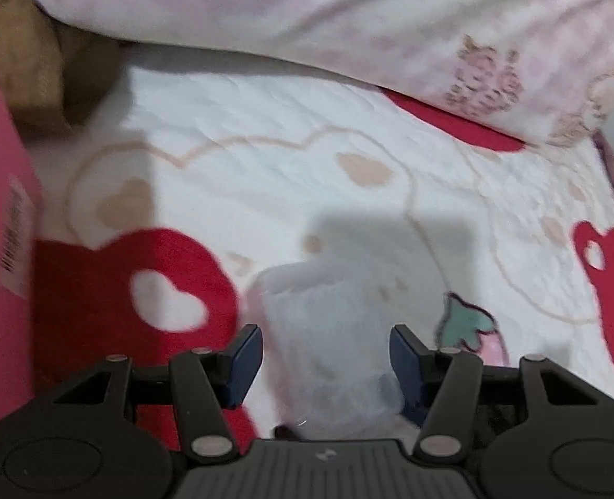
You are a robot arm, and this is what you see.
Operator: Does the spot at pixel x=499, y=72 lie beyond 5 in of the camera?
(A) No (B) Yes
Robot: B
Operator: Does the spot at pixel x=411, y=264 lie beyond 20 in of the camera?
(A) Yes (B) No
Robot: B
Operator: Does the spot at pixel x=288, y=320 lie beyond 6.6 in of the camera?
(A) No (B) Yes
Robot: B
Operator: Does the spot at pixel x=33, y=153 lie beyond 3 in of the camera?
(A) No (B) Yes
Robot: B
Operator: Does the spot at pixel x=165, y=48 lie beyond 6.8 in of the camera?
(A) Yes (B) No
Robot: A
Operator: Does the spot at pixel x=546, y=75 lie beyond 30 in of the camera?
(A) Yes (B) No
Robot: B
